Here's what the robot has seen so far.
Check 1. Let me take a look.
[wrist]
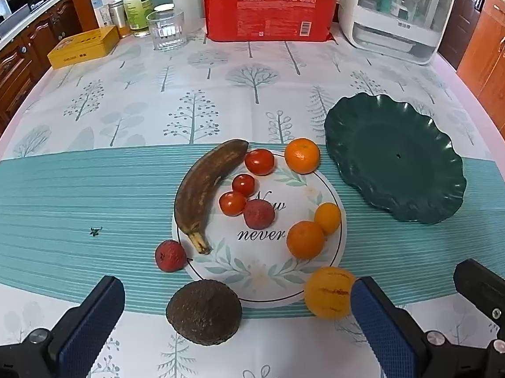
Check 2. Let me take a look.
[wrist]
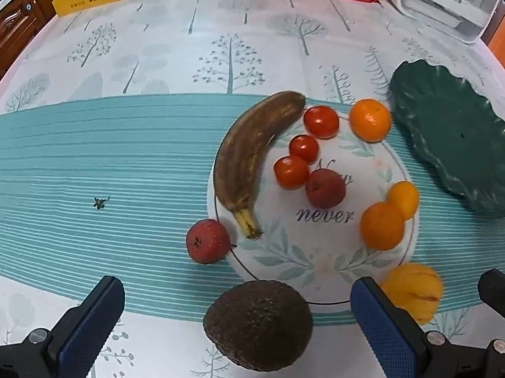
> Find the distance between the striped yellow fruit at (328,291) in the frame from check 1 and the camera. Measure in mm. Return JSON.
{"result_mm": 218}
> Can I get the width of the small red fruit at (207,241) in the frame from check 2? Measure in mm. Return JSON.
{"result_mm": 32}
